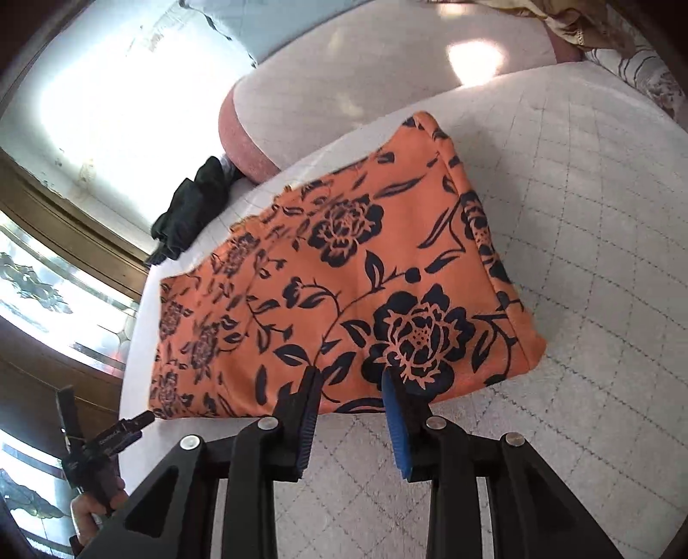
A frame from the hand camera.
Input: Tell which is farther away: the point at 467,312 or the point at 222,450.
Output: point at 467,312
Input: Of the two, the point at 499,472 and the point at 374,486, which is closest to the camera?
Output: point at 499,472
Input: Camera-to-point at 425,457 range in m? Just the number.
Output: 0.07
Input: Depth comparison between the point at 437,441 and the point at 572,327: which is farther?
Output: point at 572,327
